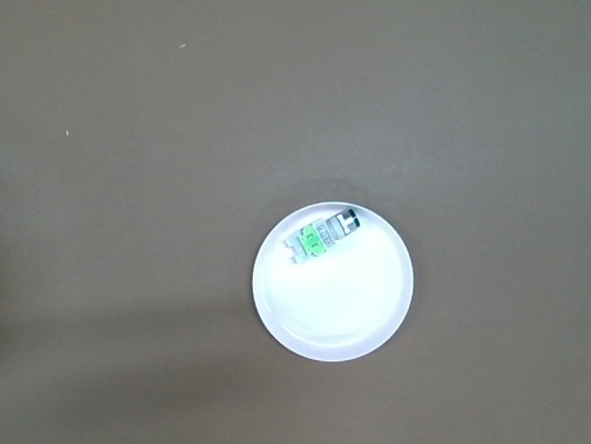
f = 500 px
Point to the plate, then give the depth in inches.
(333, 311), 23.3 inches
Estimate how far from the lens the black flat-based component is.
I can't spot any black flat-based component.
